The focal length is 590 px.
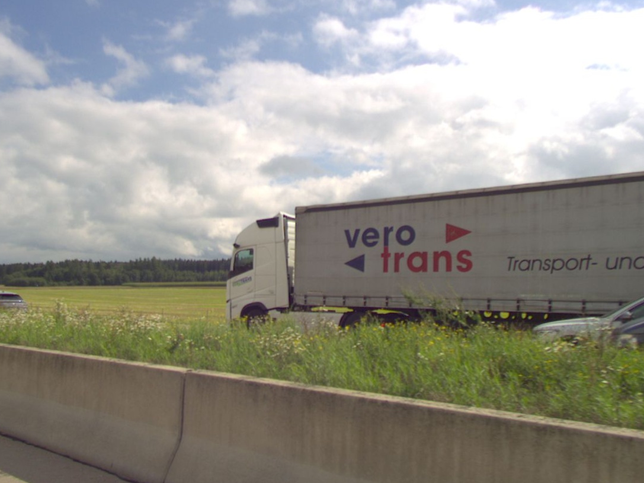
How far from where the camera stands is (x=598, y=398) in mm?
3157

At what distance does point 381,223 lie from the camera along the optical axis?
16.3 meters

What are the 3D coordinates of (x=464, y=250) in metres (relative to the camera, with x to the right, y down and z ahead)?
(3.39, 0.24, 14.98)

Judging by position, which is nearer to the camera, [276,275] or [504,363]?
[504,363]

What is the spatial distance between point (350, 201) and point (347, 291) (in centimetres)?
244

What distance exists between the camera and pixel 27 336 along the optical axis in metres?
6.75

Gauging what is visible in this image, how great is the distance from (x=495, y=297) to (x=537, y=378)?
11.3 meters

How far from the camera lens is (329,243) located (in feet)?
56.4

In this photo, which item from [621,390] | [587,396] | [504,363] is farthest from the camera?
[504,363]

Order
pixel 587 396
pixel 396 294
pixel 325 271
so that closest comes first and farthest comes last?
pixel 587 396 < pixel 396 294 < pixel 325 271

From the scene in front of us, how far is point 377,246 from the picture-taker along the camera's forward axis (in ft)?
53.4

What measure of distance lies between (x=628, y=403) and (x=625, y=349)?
135cm

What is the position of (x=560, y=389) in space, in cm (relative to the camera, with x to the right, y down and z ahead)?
(147, 90, 390)

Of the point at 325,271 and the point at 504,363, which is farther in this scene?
the point at 325,271

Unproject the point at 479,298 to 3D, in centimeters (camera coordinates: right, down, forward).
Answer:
(368, 133, 1464)

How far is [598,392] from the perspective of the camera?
3494 mm

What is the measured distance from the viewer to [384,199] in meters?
16.3

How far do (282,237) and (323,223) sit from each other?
152cm

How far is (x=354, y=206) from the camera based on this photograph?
661 inches

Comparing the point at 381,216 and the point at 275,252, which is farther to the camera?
the point at 275,252

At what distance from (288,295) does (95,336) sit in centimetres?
1141

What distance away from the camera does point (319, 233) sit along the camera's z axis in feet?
57.2

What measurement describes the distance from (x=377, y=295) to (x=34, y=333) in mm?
10661
